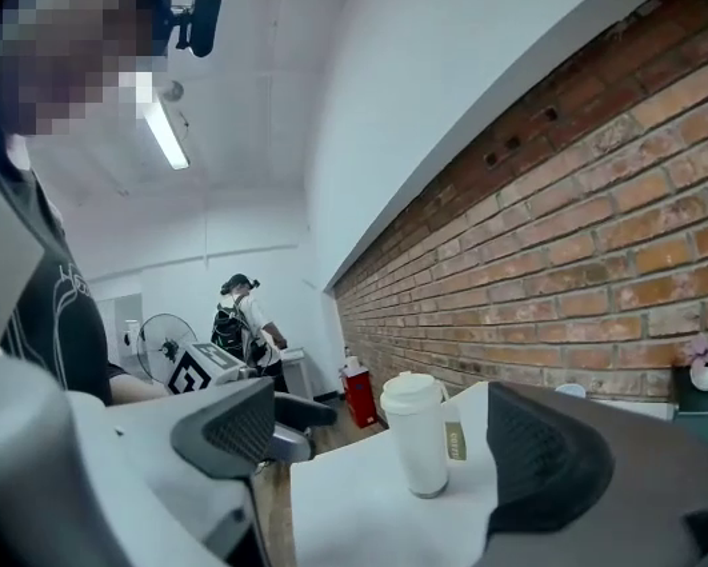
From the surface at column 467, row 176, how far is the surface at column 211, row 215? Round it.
About 10ft, straight-line.
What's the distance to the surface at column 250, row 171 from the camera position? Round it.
Depth: 8ft.
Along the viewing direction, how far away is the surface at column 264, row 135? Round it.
6ft, roughly.
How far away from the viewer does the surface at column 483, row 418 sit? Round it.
1ft.
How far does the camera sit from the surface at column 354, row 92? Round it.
Approximately 3ft.
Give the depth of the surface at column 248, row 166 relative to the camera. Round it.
Depth: 7ft.
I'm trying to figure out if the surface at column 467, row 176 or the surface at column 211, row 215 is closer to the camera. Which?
The surface at column 467, row 176 sits closer.
